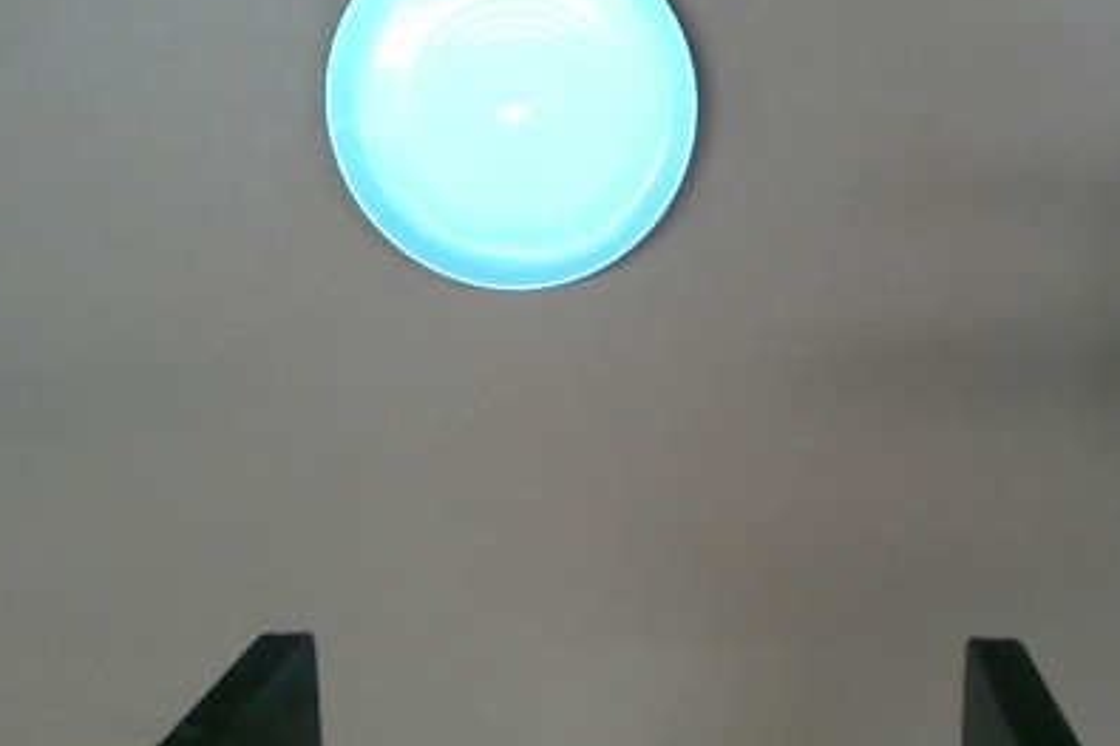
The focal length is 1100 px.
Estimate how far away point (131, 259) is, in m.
0.583
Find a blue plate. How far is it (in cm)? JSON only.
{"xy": [514, 103], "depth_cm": 55.6}
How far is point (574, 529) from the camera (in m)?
0.606
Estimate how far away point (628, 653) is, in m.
0.619
